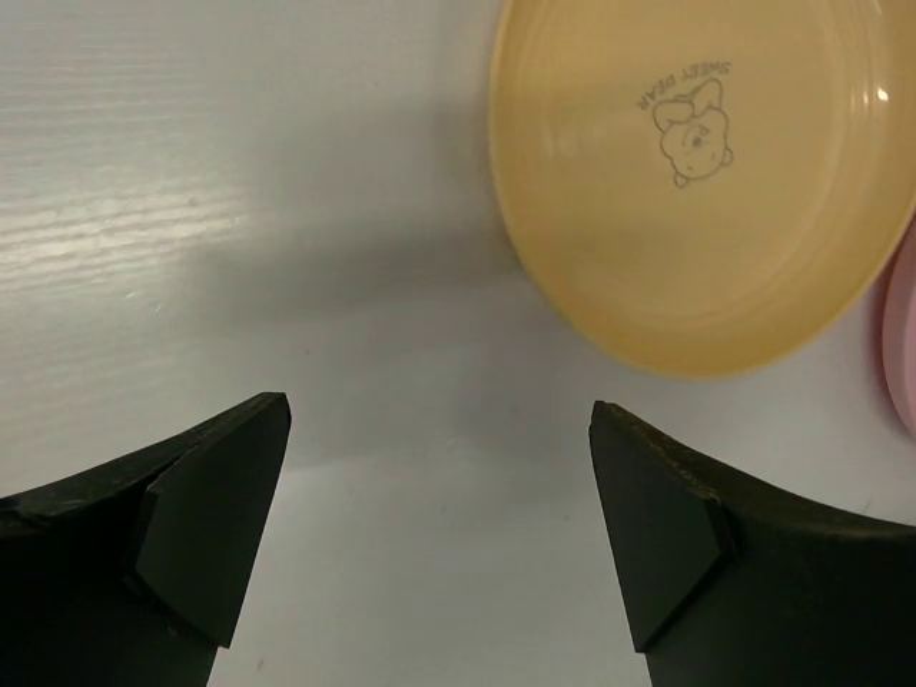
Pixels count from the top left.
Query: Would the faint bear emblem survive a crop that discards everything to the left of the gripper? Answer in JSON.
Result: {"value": "yes"}
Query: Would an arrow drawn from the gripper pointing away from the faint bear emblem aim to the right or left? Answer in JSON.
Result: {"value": "left"}
